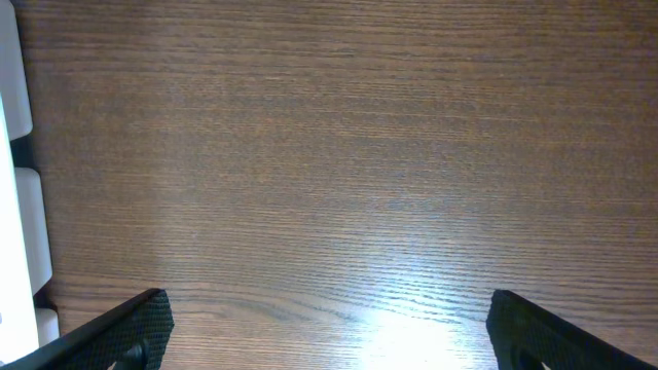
Q: Compute the depth of point 522,173 in camera coordinates. I need it in cm. Tell me briefly.
A: I'd say 22.4 centimeters.
Q: I want to know how far point 634,348 is from the camera. I need it in cm. Tell me briefly.
A: Close to 25.1 centimeters.
Q: How far away does point 397,52 sit from the point where this was shot? I need it in cm. Tell me briefly.
A: Estimated at 20.8 centimeters.
Q: How far is point 404,303 from me, looking through this camera? I need it in cm. Tell me briefly.
A: Estimated at 24.4 centimeters.
Q: So how far is point 634,348 from point 407,145? I need it in cm. Tell me briefly.
A: Somewhere around 23.6 centimeters.
Q: Could you tell me how far apart point 621,127 and point 135,127 really are? I need it in cm. Tell me briefly.
A: Just about 32.0 centimeters.
